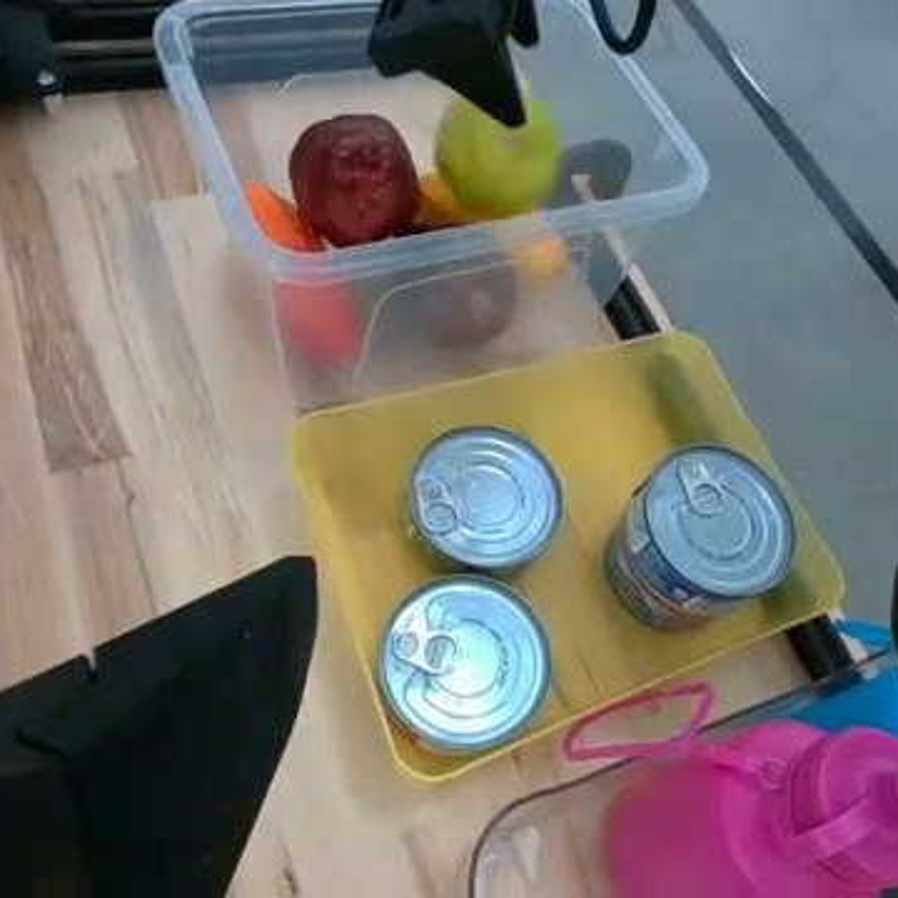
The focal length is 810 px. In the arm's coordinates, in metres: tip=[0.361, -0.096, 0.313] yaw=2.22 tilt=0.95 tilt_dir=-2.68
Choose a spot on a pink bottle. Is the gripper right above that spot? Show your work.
Pink bottle: at (782, 796)
Where the gripper would land: (385, 853)
Gap right in the picture ≈ 0.122 m
Gap up in the picture ≈ 0.005 m
Picture right, in the arm's axes = (cos(yaw), sin(yaw)) = (cos(2.22), sin(2.22)) = (-0.605, 0.797)
Picture up, in the arm's axes = (-sin(yaw), cos(yaw)) = (-0.797, -0.605)
Move = gap right × picture right + gap up × picture up = 0.122 × (-0.605, 0.797) + 0.005 × (-0.797, -0.605) = (-0.078, 0.094) m
Goal = tip + move = (0.361, -0.096) + (-0.078, 0.094) = (0.283, -0.002) m
Length of the move = √((-0.078)² + 0.094²) = 0.122 m
Lined up (within 0.02 m)? 0.122 ≥ 0.02, so no
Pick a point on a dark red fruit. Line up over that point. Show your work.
Dark red fruit: at (352, 175)
Where the gripper would land: (385, 853)
Gap right in the picture ≈ -0.060 m
Gap up in the picture ≈ 0.328 m
Picture right, in the arm's axes = (cos(yaw), sin(yaw)) = (cos(2.22), sin(2.22)) = (-0.605, 0.797)
Picture up, in the arm's axes = (-sin(yaw), cos(yaw)) = (-0.797, -0.605)
Move = gap right × picture right + gap up × picture up = -0.060 × (-0.605, 0.797) + 0.328 × (-0.797, -0.605) = (-0.225, -0.246) m
Goal = tip + move = (0.361, -0.096) + (-0.225, -0.246) = (0.136, -0.342) m
Length of the move = √((-0.225)² + (-0.246)²) = 0.333 m
Lined up to begin with (within 0.02 m)? 0.333 ≥ 0.02, so no
